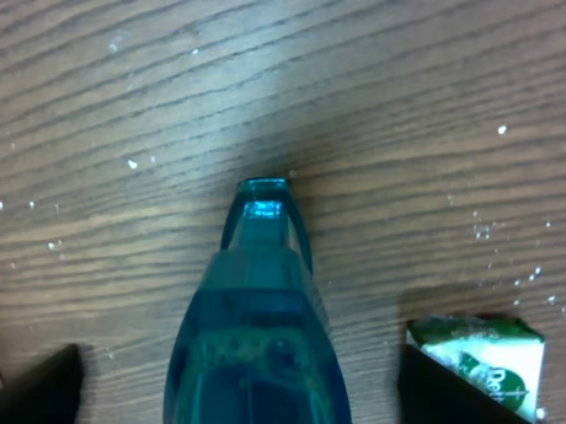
Operator: I need the distance from the fingertips to the bottle at pixel (254, 386). Answer in a sentence.
Robot: The gap from the gripper tips to the bottle at pixel (254, 386) is around 3.0 cm.
